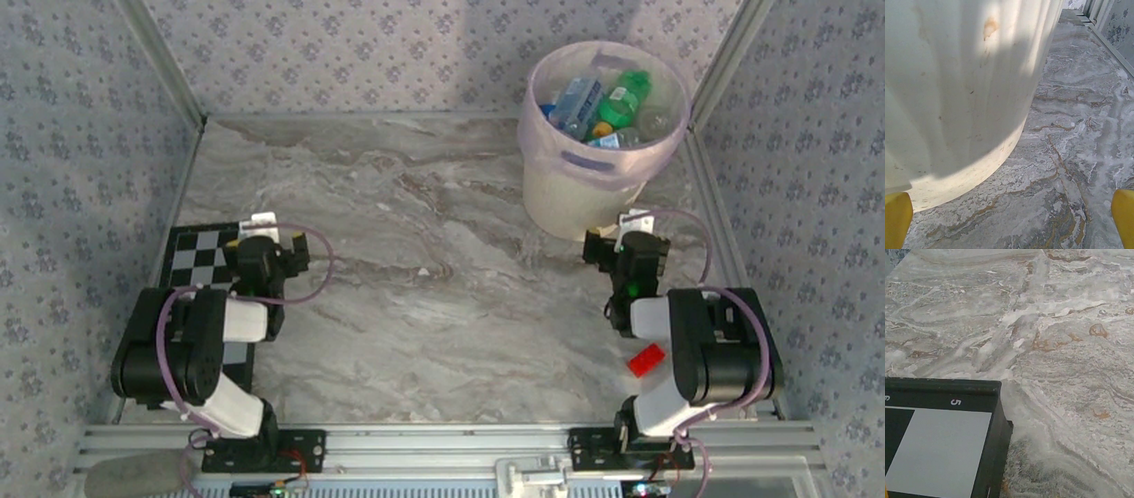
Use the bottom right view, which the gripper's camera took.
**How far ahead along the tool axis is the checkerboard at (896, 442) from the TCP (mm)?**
37 millimeters

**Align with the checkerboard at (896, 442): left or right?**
left

